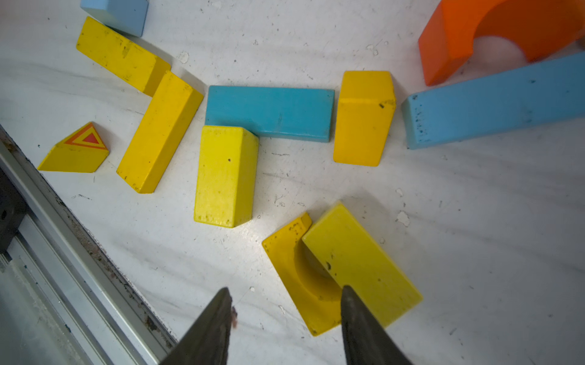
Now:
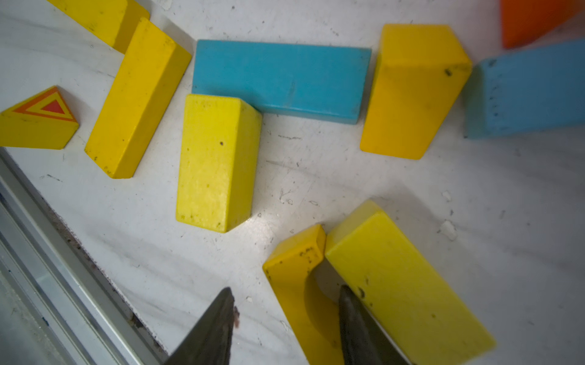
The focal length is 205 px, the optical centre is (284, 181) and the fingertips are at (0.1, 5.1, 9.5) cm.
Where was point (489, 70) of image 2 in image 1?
[413, 102]
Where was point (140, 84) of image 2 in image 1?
[164, 118]
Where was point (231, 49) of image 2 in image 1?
[235, 92]
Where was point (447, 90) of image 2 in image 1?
[384, 117]
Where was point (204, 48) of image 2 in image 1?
[214, 91]
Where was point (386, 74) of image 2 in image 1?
[342, 107]
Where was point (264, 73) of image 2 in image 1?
[259, 108]
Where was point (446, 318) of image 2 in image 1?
[387, 281]
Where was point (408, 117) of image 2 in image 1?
[362, 136]
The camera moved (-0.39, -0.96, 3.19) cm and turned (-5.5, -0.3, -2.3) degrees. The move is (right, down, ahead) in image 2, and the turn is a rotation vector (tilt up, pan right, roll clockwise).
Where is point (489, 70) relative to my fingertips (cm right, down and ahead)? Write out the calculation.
Match in image 1: (413, 102)
Lens distortion: small
Corrected for the turn = (413, 102) rotated by (5.5, 0.3, 2.3) degrees = (424, 84)
Parallax in x = 424 - 489 = -65 px
Pixels from centre = 424 - 284 = 140 px
Depth = (focal length · move right - pixels from centre · move ahead) / parallax = (205 · (-0.39) - 140 · 3.19) / (-65) = (-79.95 - 446.6) / (-65) = -526.55 / (-65) = 8.1 cm
Right of the camera ≈ 8.2 cm
Down from the camera ≈ -4.1 cm
Offset = (right, down, depth) - fingertips = (8.2, -4.1, 8.1) - (0.1, 5.1, 9.5) = (8.1, -9.2, -1.4) cm
If I closed now, would that point be between the fingertips? no
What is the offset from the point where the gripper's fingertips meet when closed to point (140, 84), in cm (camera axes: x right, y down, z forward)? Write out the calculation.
Match in image 1: (164, 118)
Lens distortion: small
Corrected for the turn = (164, 118) rotated by (5.5, 0.3, 2.3) degrees = (164, 91)
Parallax in x = 164 - 140 = 24 px
Pixels from centre = 164 - 284 = -120 px
Depth = (focal length · move right - pixels from centre · move ahead) / parallax = (205 · (-0.39) - (-120) · 3.19) / 24 = (-79.95 - (-382.8)) / 24 = 302.85 / 24 = 12.6 cm
Right of the camera ≈ -8.8 cm
Down from the camera ≈ -5.6 cm
Offset = (right, down, depth) - fingertips = (-8.8, -5.6, 12.6) - (0.1, 5.1, 9.5) = (-8.9, -10.7, 3.1) cm
If I closed now, would that point be between the fingertips? no
